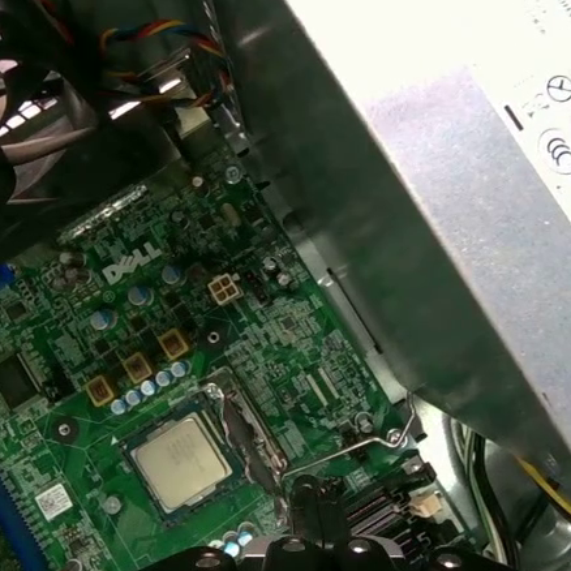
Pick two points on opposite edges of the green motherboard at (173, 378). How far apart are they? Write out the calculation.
Physical size ≈ 16.0 cm
Edges: (3, 483), (320, 288)
Apparent size = √((320 - 3)² + (483 - 288)²) = 372 px
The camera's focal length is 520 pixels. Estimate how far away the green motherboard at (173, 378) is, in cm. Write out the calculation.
Depth = focal length · physical size / apparent size = 520 · 16.0 / 372 = 22.4 cm
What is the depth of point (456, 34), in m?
0.081
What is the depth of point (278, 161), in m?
0.188
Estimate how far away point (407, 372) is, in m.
0.191
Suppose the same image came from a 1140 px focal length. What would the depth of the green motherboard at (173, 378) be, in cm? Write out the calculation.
Depth = focal length · physical size / apparent size = 1140 · 16.0 / 372 = 49.0 cm
